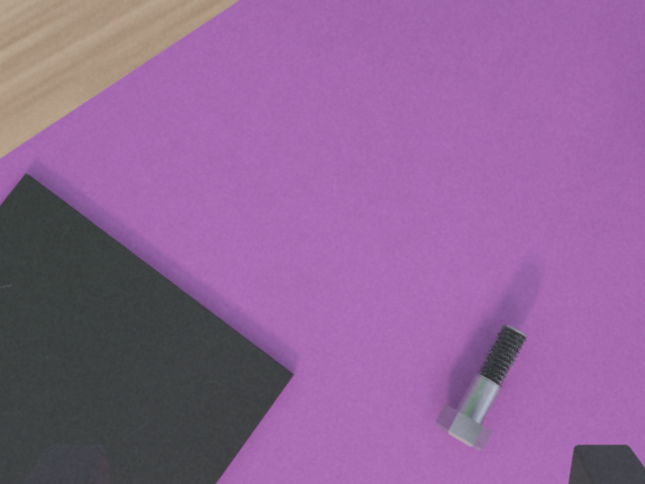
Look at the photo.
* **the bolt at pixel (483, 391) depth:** 17.8 centimetres.
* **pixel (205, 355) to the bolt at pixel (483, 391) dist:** 7.9 centimetres.
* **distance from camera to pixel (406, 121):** 20.5 centimetres.
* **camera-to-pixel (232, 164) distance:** 20.9 centimetres.
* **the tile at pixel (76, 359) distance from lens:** 20.0 centimetres.
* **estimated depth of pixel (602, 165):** 19.6 centimetres.
